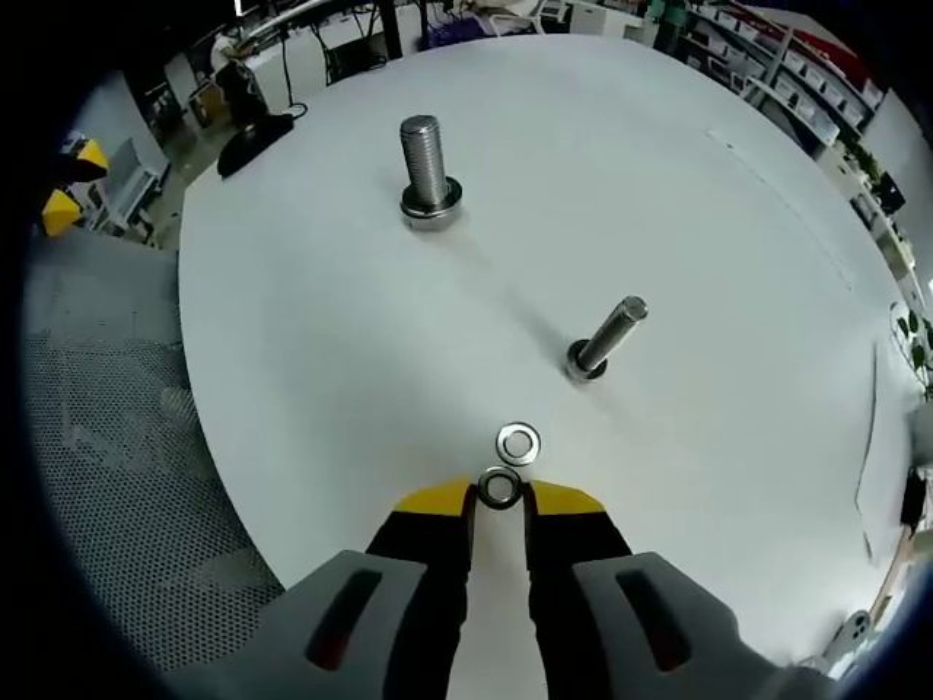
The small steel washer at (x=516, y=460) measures 1.9 cm across.
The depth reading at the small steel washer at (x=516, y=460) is 12.6 cm.
